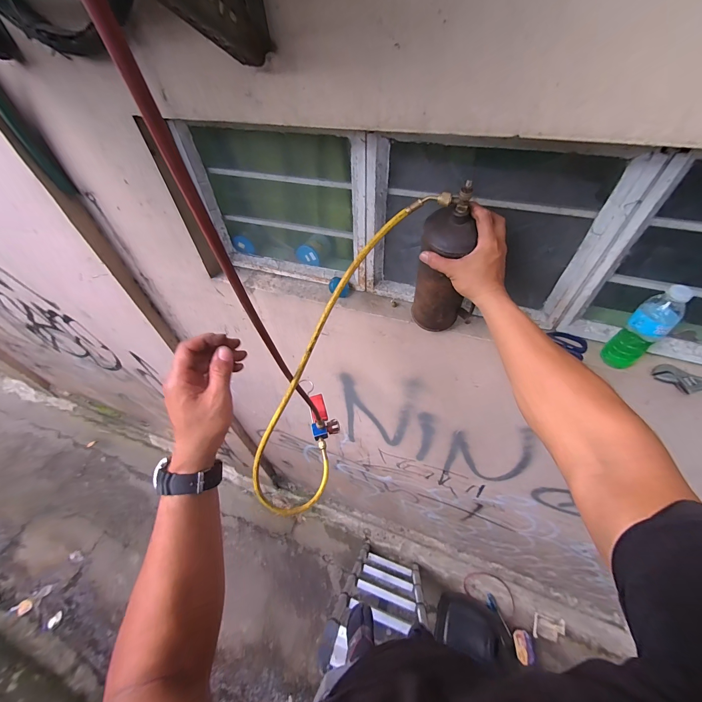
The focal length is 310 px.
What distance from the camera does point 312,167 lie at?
74.6 centimetres

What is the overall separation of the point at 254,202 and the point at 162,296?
20.26 inches

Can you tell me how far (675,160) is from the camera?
16.76 inches

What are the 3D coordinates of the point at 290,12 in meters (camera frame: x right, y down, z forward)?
(-0.077, -0.430, 0.392)

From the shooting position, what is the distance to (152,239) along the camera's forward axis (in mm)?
878

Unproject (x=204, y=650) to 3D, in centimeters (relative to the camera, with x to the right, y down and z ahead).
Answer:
(-15.4, 31.5, 32.4)

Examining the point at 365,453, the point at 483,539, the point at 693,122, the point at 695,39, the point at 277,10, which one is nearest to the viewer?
the point at 695,39

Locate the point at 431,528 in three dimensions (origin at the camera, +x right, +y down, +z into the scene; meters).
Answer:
(0.551, 1.218, 2.121)

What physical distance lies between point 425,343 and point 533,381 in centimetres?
39.1

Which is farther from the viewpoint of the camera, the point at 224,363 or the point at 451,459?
the point at 451,459

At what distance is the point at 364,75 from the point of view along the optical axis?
41.6 cm

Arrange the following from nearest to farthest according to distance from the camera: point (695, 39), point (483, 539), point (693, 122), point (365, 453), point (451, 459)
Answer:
point (695, 39), point (693, 122), point (451, 459), point (365, 453), point (483, 539)

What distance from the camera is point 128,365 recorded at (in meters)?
1.96

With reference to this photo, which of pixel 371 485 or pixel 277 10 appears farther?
pixel 371 485

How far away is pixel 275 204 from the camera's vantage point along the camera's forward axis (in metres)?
0.81

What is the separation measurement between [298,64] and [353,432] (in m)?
1.21

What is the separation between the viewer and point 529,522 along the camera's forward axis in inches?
56.56

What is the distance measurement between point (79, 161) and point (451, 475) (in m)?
1.57

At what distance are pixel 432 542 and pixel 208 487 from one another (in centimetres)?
247.9

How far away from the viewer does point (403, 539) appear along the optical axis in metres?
2.46

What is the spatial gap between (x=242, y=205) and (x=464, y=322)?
0.64 m

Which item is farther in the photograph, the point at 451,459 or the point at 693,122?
the point at 451,459

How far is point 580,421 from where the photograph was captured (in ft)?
1.09
